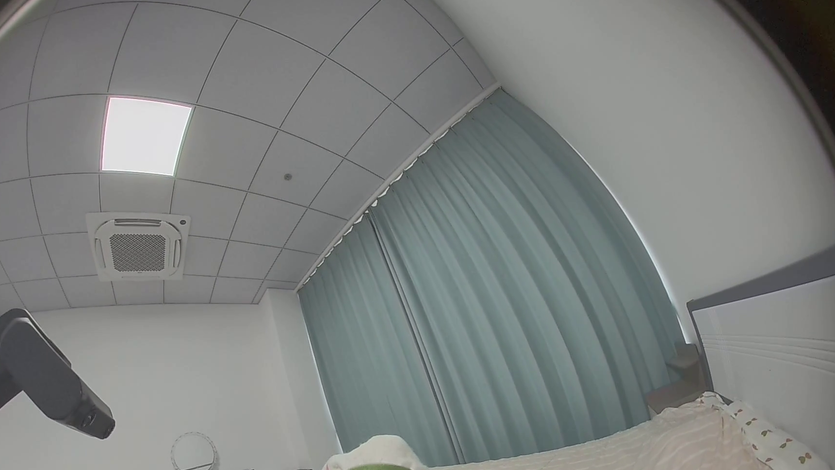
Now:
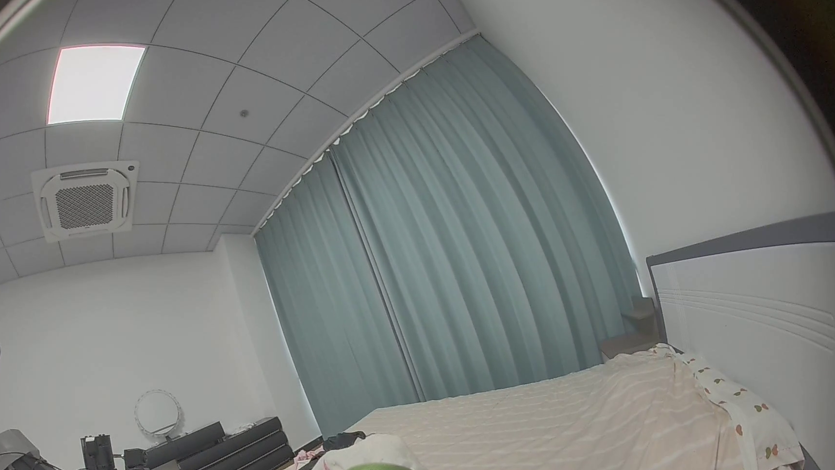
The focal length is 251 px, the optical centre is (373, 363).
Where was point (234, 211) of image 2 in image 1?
[279, 268]
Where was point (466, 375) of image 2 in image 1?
[509, 438]
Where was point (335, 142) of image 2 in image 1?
[373, 204]
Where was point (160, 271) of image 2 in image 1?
[208, 319]
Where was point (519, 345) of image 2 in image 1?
[563, 404]
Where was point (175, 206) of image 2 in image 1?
[224, 261]
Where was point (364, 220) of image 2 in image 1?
[402, 279]
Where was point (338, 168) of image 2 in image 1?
[376, 229]
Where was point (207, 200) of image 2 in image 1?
[254, 257]
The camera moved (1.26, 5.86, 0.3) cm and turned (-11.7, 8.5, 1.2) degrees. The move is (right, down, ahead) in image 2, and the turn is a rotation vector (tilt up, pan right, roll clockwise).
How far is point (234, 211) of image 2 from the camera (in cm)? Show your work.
Match in image 1: (279, 268)
Lens distortion: too large to triangulate
Estimated depth ≈ 239.3 cm
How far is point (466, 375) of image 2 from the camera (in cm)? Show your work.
Match in image 1: (509, 438)
Lens distortion: too large to triangulate
Estimated depth ≈ 183.8 cm
